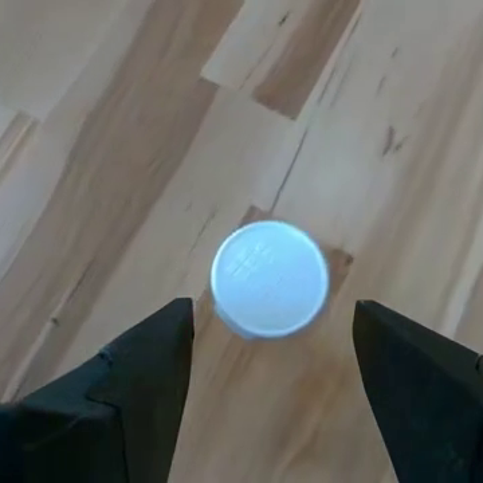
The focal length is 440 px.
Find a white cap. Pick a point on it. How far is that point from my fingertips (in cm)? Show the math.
Where the fingertips would meet: at (281, 321), depth ≈ 11.0 cm
White cap: at (270, 269), depth ≈ 9.9 cm
Forward = object depth − fingertip depth = 9.9 − 11.0 = -1.1 cm
Right of the fingertips ≈ -0.4 cm
Down from the fingertips ≈ -1.4 cm
Distance = √(forward² + right² + down²) = √((-1.1)² + (-0.4)² + (-1.4)²) = 1.8 cm
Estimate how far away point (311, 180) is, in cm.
17.3
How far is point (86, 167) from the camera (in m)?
0.171
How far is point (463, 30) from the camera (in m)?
0.190
